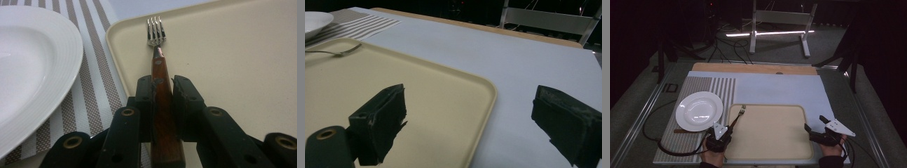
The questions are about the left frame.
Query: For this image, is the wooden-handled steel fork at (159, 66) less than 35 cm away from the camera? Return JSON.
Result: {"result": true}
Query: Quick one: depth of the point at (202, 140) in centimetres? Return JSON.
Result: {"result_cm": 7.0}
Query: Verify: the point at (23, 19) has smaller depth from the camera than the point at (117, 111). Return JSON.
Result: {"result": false}
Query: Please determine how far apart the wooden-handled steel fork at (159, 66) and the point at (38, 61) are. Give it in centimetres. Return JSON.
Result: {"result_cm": 14.1}
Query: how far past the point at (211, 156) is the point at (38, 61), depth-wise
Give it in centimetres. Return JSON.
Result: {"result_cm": 11.3}
